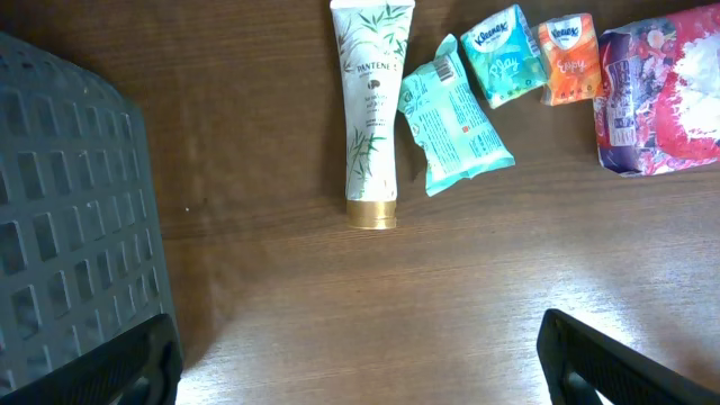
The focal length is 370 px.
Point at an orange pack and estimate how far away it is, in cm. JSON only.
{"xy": [566, 34], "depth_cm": 32.7}
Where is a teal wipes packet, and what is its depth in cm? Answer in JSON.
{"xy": [456, 136], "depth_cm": 32.8}
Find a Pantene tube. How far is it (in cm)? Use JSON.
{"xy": [371, 21], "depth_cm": 32.8}
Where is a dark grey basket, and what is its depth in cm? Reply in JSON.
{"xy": [83, 271], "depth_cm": 24.2}
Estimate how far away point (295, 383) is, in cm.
40.7
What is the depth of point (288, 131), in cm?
36.6
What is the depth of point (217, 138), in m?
0.37
